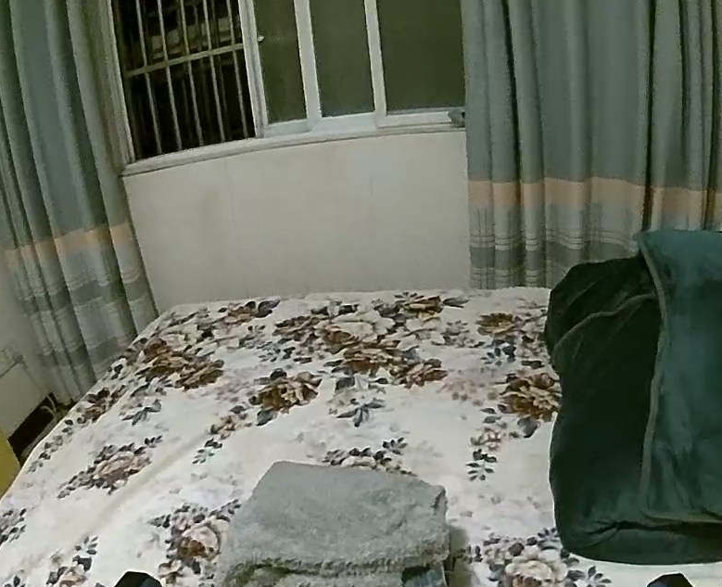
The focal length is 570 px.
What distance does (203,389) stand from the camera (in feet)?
4.585

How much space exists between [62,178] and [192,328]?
845 mm

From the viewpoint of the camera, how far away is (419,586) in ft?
2.087

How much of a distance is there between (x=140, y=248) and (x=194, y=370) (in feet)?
3.025

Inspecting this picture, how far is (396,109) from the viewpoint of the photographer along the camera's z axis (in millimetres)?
1939

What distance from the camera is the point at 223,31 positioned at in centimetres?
199.5

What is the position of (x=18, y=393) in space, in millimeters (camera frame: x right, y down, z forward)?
(-1513, 362, 2148)

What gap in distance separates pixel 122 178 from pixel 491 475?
5.884ft

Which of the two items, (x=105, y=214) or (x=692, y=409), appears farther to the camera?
(x=105, y=214)

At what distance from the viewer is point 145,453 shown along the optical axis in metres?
1.159

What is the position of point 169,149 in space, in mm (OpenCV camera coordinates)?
(-793, -618, 2231)

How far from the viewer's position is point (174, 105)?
2.151 meters

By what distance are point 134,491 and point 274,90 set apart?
1.512 metres

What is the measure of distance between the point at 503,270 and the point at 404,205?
1.319 ft

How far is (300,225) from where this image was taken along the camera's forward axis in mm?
2043

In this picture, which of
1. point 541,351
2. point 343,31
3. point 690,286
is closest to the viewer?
point 690,286

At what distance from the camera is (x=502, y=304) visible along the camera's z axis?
5.420ft

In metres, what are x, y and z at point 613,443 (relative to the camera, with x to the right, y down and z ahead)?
(0.400, 0.229, 0.818)

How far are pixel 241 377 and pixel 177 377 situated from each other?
0.201 metres

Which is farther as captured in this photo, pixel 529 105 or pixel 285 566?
pixel 529 105

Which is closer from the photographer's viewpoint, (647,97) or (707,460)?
(707,460)

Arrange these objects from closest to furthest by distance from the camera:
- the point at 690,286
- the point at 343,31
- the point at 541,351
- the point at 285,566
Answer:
the point at 285,566
the point at 690,286
the point at 541,351
the point at 343,31

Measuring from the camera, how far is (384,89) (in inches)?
74.74
